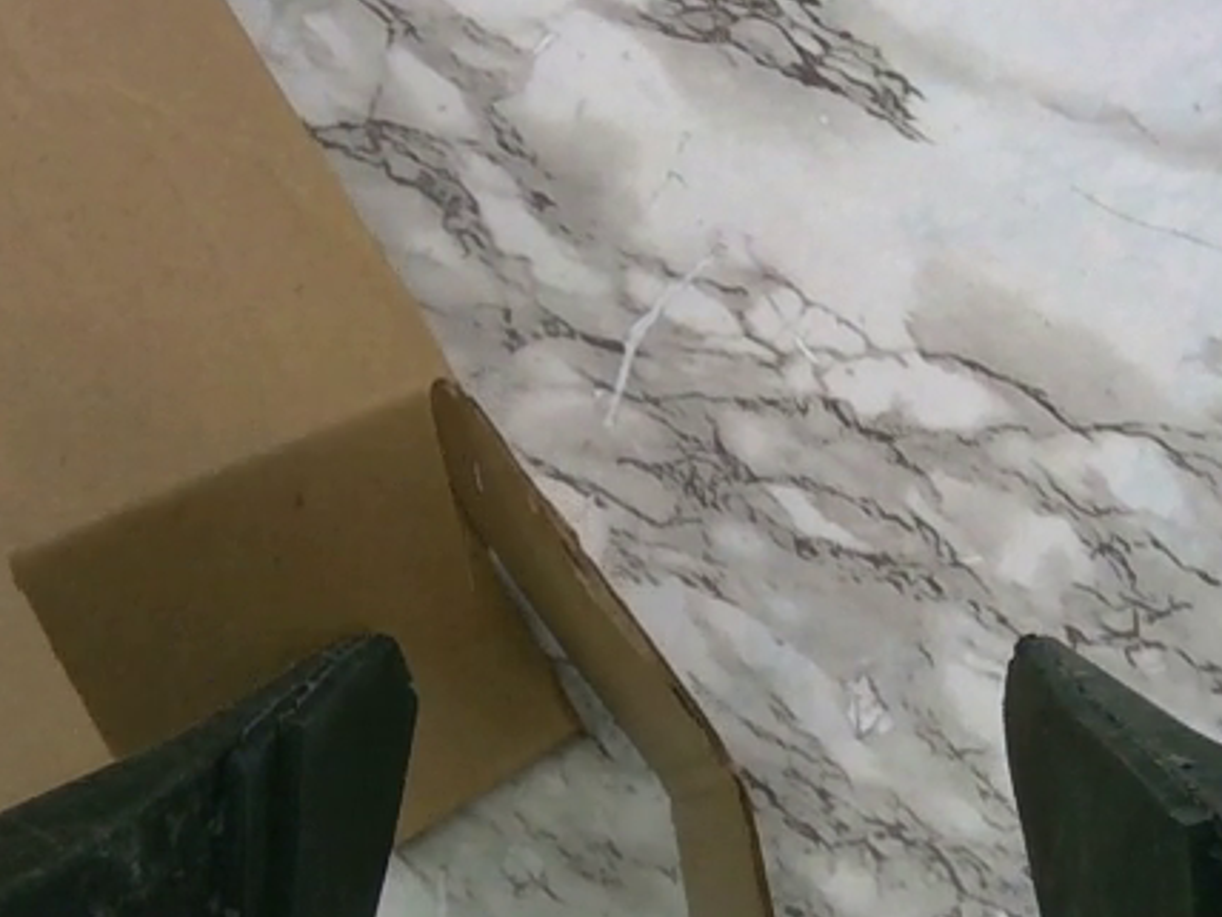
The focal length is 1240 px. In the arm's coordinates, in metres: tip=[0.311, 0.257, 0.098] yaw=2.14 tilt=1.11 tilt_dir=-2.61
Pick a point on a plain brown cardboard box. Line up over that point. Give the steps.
Plain brown cardboard box: pixel (12, 441)
Going straight down, the gripper lands at: (685, 713)
Gap right in the image ≈ -0.072 m
Gap up in the image ≈ 0.020 m
Image right, in the arm's axes = (cos(yaw), sin(yaw)) = (cos(2.14), sin(2.14)) = (-0.539, 0.842)
Image up, in the arm's axes = (-sin(yaw), cos(yaw)) = (-0.842, -0.539)
Move = gap right × image right + gap up × image up = -0.072 × (-0.539, 0.842) + 0.020 × (-0.842, -0.539) = (0.022, -0.071) m
New position = tip + move = (0.311, 0.257) + (0.022, -0.071) = (0.333, 0.186) m
Length of the move = √(0.022² + (-0.071)²) = 0.074 m
Lined up to begin with (within 0.02 m)? 0.074 ≥ 0.02, so no
